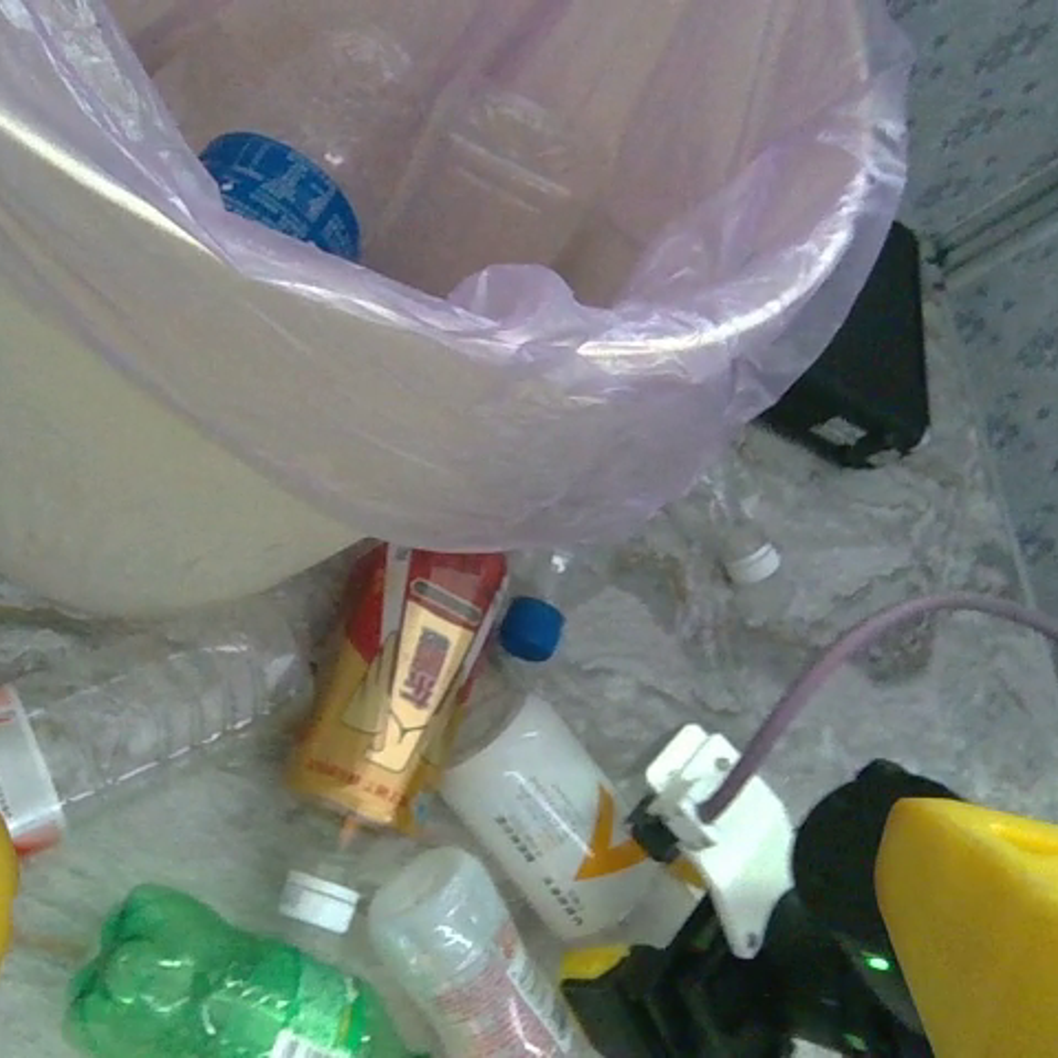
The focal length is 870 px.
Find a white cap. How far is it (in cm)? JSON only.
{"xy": [314, 902], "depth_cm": 34.5}
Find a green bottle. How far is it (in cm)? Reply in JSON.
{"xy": [177, 981], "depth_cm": 30.3}
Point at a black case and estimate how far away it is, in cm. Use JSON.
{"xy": [856, 408], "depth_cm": 58.9}
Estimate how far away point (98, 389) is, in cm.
16.4
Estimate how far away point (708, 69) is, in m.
0.255
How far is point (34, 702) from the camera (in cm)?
30.9
